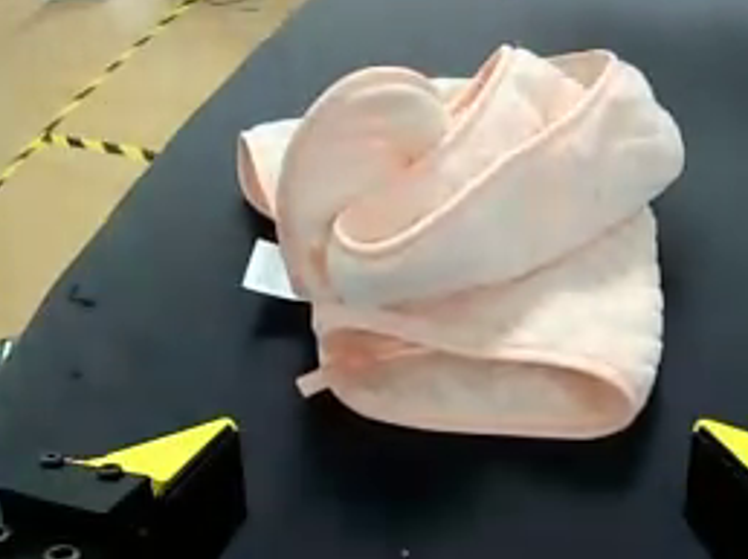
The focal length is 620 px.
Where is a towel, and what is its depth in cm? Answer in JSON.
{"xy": [476, 236], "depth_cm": 23.6}
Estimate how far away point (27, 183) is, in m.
1.56
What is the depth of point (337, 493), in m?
0.24
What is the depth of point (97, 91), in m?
1.90
